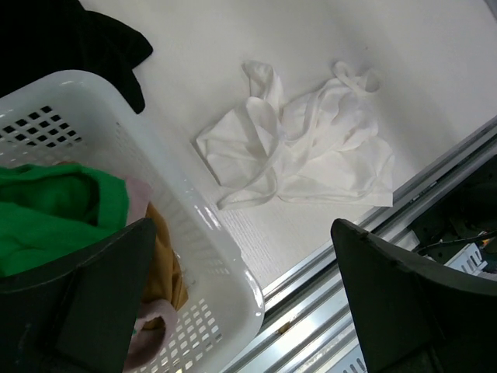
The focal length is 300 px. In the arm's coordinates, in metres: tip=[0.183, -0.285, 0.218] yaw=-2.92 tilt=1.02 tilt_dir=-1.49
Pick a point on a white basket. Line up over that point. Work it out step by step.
White basket: at (70, 116)
Going straight down, the gripper lands at: (217, 229)
Gap right in the picture ≈ -0.127 m
Gap up in the picture ≈ 0.094 m
Picture right, in the arm's axes = (cos(yaw), sin(yaw)) = (cos(-2.92), sin(-2.92)) = (-0.976, -0.220)
Picture up, in the arm's axes = (-sin(yaw), cos(yaw)) = (0.220, -0.976)
Move = gap right · picture right + gap up · picture up = -0.127 · (-0.976, -0.220) + 0.094 · (0.220, -0.976) = (0.145, -0.064) m
Target = tip + move = (0.183, -0.285) + (0.145, -0.064) = (0.328, -0.349) m
Length of the move = √(0.145² + (-0.064)²) = 0.158 m
Lined up to begin with (within 0.02 m)? 0.158 ≥ 0.02, so no
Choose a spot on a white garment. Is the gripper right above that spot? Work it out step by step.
White garment: at (313, 149)
Going straight down, the gripper lands at: (217, 229)
Gap right in the picture ≈ 0.116 m
Gap up in the picture ≈ 0.092 m
Picture right, in the arm's axes = (cos(yaw), sin(yaw)) = (cos(-2.92), sin(-2.92)) = (-0.976, -0.220)
Picture up, in the arm's axes = (-sin(yaw), cos(yaw)) = (0.220, -0.976)
Move = gap right · picture right + gap up · picture up = 0.116 · (-0.976, -0.220) + 0.092 · (0.220, -0.976) = (-0.093, -0.115) m
Target = tip + move = (0.183, -0.285) + (-0.093, -0.115) = (0.090, -0.400) m
Length of the move = √((-0.093)² + (-0.115)²) = 0.148 m
Lined up (within 0.02 m)? 0.148 ≥ 0.02, so no
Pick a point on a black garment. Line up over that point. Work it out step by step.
Black garment: at (49, 36)
Going straight down, the gripper lands at: (217, 229)
Gap right in the picture ≈ -0.154 m
Gap up in the picture ≈ 0.170 m
Picture right, in the arm's axes = (cos(yaw), sin(yaw)) = (cos(-2.92), sin(-2.92)) = (-0.976, -0.220)
Picture up, in the arm's axes = (-sin(yaw), cos(yaw)) = (0.220, -0.976)
Move = gap right · picture right + gap up · picture up = -0.154 · (-0.976, -0.220) + 0.170 · (0.220, -0.976) = (0.188, -0.132) m
Target = tip + move = (0.183, -0.285) + (0.188, -0.132) = (0.371, -0.417) m
Length of the move = √(0.188² + (-0.132)²) = 0.230 m
Lined up to begin with (within 0.02 m)? 0.230 ≥ 0.02, so no
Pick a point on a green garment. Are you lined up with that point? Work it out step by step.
Green garment: at (59, 209)
Going straight down, the gripper lands at: (217, 229)
Gap right in the picture ≈ -0.117 m
Gap up in the picture ≈ 0.012 m
Picture right, in the arm's axes = (cos(yaw), sin(yaw)) = (cos(-2.92), sin(-2.92)) = (-0.976, -0.220)
Picture up, in the arm's axes = (-sin(yaw), cos(yaw)) = (0.220, -0.976)
Move = gap right · picture right + gap up · picture up = -0.117 · (-0.976, -0.220) + 0.012 · (0.220, -0.976) = (0.117, 0.014) m
Target = tip + move = (0.183, -0.285) + (0.117, 0.014) = (0.300, -0.271) m
Length of the move = √(0.117² + 0.014²) = 0.118 m
Lined up (within 0.02 m)? 0.118 ≥ 0.02, so no
